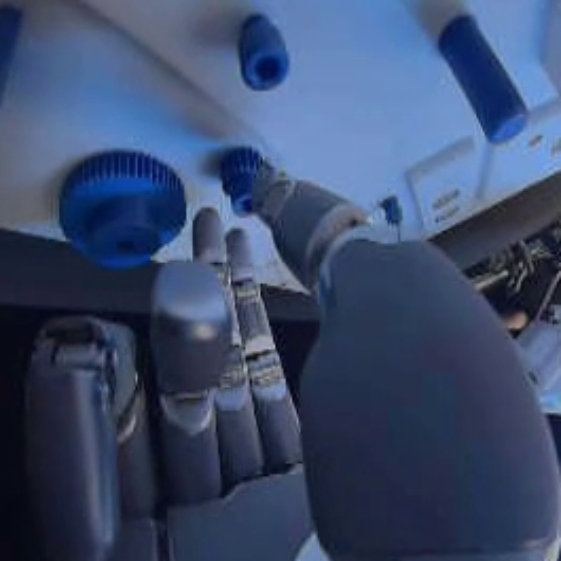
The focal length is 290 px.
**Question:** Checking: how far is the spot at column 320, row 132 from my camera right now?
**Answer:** Approximately 134mm.

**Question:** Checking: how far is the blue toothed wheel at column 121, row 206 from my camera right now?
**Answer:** Approximately 113mm.

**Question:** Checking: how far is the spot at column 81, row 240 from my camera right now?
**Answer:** Approximately 121mm.

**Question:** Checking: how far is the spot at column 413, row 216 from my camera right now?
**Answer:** Approximately 259mm.

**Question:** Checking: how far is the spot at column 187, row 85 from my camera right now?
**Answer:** Approximately 96mm.

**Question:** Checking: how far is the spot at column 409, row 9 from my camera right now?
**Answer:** Approximately 78mm.

